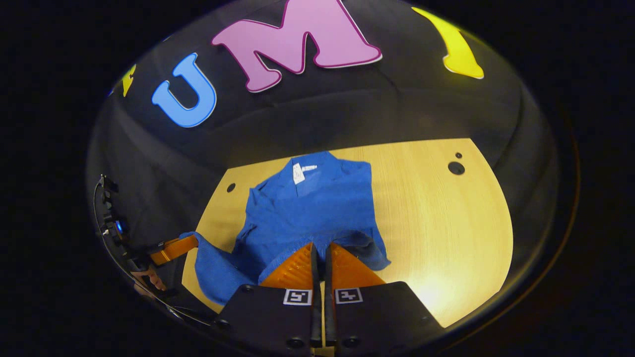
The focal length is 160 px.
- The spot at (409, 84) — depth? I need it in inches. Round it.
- The depth is 11 inches.
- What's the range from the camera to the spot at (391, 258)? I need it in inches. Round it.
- Its depth is about 11 inches.
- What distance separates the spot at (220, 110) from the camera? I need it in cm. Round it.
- Roughly 42 centimeters from the viewpoint.
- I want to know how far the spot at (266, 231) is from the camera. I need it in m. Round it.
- 0.41 meters or so.
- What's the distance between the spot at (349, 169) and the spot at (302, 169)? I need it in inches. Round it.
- Roughly 7 inches.
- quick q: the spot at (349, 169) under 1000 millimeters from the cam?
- Yep.
